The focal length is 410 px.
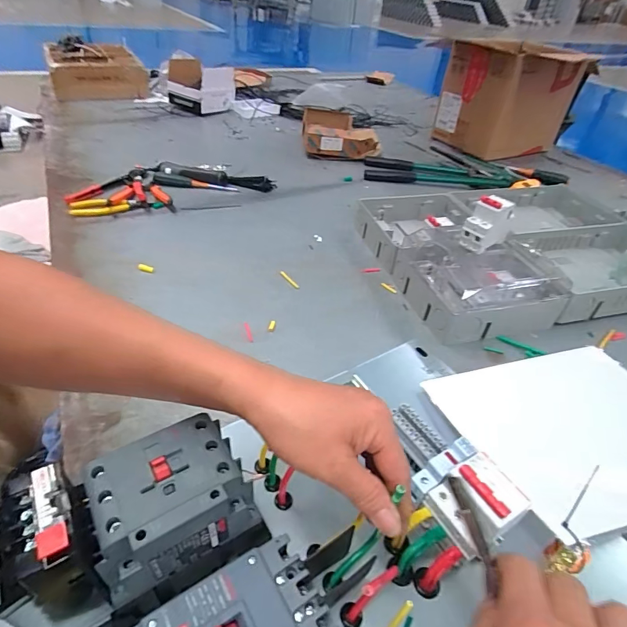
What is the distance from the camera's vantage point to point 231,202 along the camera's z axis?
861 mm

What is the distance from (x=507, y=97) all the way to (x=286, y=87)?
2.774 feet

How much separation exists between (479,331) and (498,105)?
2.774 feet

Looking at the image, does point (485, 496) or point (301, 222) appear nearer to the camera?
point (485, 496)

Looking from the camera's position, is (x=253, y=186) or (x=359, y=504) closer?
(x=359, y=504)

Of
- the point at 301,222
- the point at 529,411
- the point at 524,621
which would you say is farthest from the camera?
the point at 301,222

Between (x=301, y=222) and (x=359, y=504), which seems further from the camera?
(x=301, y=222)

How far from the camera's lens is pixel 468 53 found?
1.14 m

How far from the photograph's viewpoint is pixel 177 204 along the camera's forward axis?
32.98 inches

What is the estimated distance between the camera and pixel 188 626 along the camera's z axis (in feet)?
0.84

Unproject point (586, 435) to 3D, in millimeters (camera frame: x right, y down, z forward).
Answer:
(320, 143, 482)

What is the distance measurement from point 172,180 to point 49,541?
0.80 metres

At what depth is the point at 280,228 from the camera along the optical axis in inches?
30.96

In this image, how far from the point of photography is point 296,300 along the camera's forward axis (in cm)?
64.5

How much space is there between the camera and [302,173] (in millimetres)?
1019

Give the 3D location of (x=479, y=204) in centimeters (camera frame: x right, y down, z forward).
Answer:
(23.7, -15.6, 58.8)

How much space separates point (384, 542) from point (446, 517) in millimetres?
62

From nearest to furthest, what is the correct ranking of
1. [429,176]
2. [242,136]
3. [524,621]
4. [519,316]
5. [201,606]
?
[524,621]
[201,606]
[519,316]
[429,176]
[242,136]

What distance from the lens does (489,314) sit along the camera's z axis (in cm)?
56.8

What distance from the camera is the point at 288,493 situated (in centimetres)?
38.8

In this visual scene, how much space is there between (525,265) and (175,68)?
125.3 cm

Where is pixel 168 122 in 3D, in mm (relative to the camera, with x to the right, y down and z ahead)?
(-436, -572, 1231)

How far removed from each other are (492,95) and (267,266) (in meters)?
0.87
